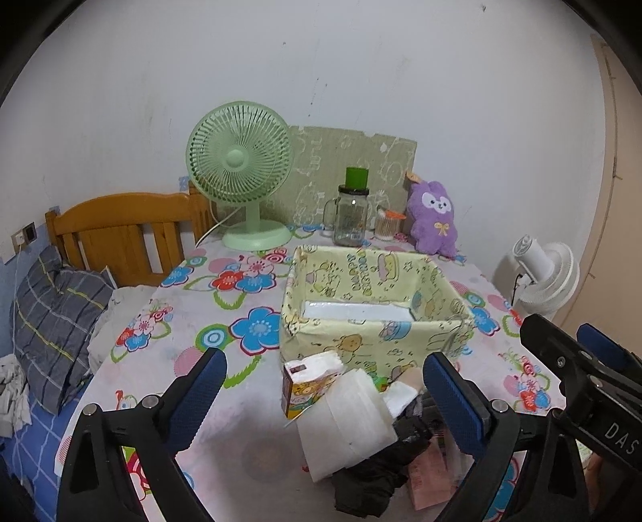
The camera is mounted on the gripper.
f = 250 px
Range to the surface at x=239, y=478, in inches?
6.2 in
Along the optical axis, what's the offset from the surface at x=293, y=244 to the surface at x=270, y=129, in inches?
-7.8 in
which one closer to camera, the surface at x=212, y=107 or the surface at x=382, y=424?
the surface at x=382, y=424
